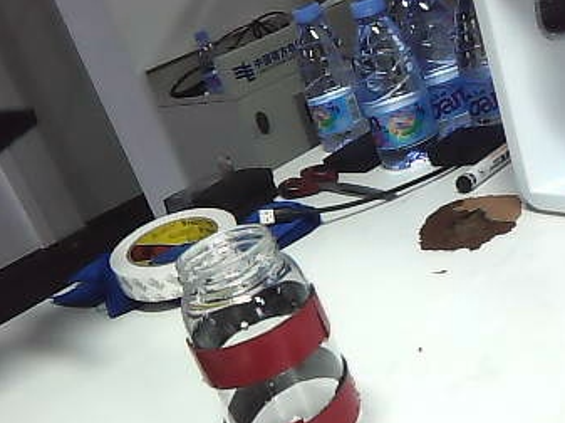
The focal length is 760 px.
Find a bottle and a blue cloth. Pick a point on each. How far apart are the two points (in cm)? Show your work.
Bottle: pixel (391, 91), depth ≈ 73.4 cm
Blue cloth: pixel (93, 286), depth ≈ 73.4 cm
Gap in the image plane ≈ 34.3 cm
Depth gap = 73.4 − 73.4 = 0.0 cm
Straight-line distance = √(gap in the image plane² + depth gap²) = √(34.3² + 0.0²) = 34.3 cm
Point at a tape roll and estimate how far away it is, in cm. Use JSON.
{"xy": [145, 281], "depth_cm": 63.5}
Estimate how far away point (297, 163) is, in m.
0.916
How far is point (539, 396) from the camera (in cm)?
37.6
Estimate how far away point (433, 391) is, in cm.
40.9
